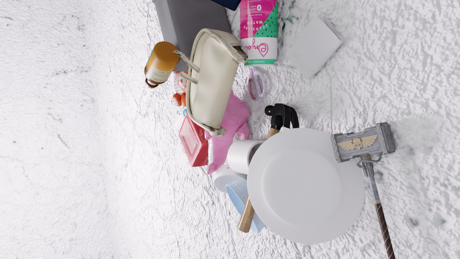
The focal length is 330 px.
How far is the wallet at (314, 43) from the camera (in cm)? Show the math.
Edge pixels: (332, 24), (296, 68)
Actual span ≈ 11.9 cm
Span in the image = √((332 − 296)² + (68 − 24)²) = 57 px
Distance from the camera = focal length × actual span / span in the image = 330 × 11.9 / 57 = 68.9 cm
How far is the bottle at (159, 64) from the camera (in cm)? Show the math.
Edge pixels: (173, 44), (148, 86)
Actual span ≈ 12.9 cm
Span in the image = √((173 − 148)² + (86 − 44)²) = 49 px
Distance from the camera = focal length × actual span / span in the image = 330 × 12.9 / 49 = 86.9 cm
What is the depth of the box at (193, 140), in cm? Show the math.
Edge pixels: (186, 114), (206, 165)
Actual span ≈ 18.1 cm
Span in the image = √((206 − 186)² + (165 − 114)²) = 55 px
Distance from the camera = focal length × actual span / span in the image = 330 × 18.1 / 55 = 108.6 cm
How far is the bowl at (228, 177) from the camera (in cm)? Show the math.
Edge pixels: (220, 191), (243, 174)
Actual span ≈ 8.4 cm
Span in the image = √((243 − 220)² + (191 − 174)²) = 29 px
Distance from the camera = focal length × actual span / span in the image = 330 × 8.4 / 29 = 95.6 cm
